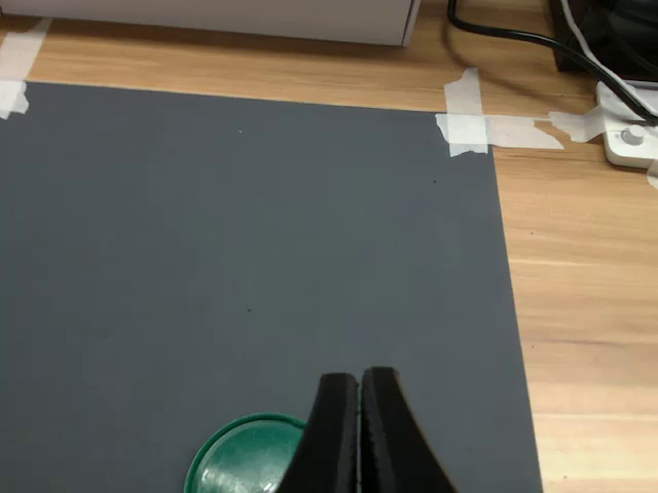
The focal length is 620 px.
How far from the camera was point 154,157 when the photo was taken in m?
0.450

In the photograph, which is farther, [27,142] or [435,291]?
[27,142]

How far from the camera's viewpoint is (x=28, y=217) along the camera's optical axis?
0.417 meters

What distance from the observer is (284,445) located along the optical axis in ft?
1.161

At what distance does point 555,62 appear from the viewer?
534 mm

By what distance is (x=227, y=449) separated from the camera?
35.0 cm

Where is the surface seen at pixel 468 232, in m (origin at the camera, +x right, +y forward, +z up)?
(0.098, 0.439, 0.009)

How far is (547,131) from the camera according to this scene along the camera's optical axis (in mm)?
494

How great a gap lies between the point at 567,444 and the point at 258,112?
31.2 centimetres

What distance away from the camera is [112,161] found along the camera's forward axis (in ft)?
1.462

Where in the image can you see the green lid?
[238,465]

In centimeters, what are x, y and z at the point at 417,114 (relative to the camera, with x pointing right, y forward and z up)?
(7.0, 49.1, 10.3)

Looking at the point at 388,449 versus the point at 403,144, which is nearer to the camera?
the point at 388,449

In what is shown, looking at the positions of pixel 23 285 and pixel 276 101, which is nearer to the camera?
pixel 23 285

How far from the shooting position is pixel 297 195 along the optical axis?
444 millimetres

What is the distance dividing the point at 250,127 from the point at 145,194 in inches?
3.70

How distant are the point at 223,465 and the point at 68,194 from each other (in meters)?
0.213

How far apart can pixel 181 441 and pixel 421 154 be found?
0.263m
